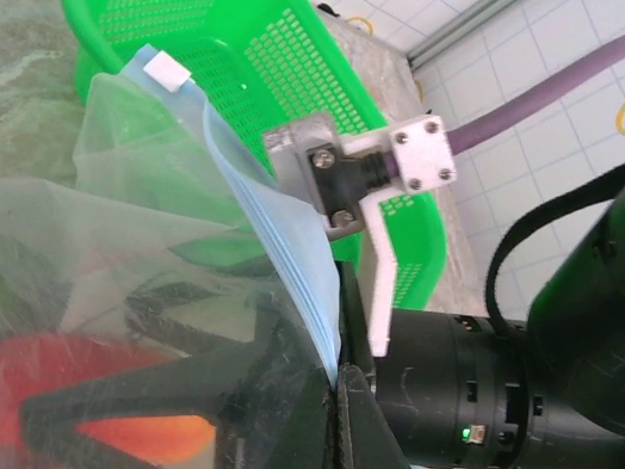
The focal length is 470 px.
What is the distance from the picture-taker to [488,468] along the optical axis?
16.1 centimetres

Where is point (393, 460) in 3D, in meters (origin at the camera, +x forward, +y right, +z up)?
(0.060, 0.010, -0.029)

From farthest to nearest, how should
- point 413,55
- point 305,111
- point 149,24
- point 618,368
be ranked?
1. point 413,55
2. point 305,111
3. point 149,24
4. point 618,368

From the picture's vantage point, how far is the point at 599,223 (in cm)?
12.6

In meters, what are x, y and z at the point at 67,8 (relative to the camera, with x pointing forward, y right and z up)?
(0.287, -0.150, 0.138)

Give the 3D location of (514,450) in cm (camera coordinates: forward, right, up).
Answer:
(15.4, 6.8, -7.3)

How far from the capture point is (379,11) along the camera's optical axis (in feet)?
2.557

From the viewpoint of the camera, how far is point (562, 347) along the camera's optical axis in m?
0.136

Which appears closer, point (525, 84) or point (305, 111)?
point (305, 111)

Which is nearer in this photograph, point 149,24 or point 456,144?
point 456,144

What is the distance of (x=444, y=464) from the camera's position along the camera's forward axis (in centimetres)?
16.0

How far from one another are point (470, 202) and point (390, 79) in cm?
26.5

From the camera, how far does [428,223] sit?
502 mm

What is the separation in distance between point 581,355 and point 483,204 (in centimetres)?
74.3

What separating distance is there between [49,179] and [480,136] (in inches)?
12.23

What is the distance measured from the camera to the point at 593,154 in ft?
2.316

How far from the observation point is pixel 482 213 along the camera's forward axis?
32.61 inches

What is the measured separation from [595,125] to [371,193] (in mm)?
721

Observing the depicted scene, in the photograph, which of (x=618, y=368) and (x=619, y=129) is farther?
(x=619, y=129)

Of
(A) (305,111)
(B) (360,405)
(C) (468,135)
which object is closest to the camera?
(B) (360,405)

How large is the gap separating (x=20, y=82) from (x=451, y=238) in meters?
0.590

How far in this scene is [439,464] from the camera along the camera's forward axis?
0.524 feet

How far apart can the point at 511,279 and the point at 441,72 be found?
41.5 cm
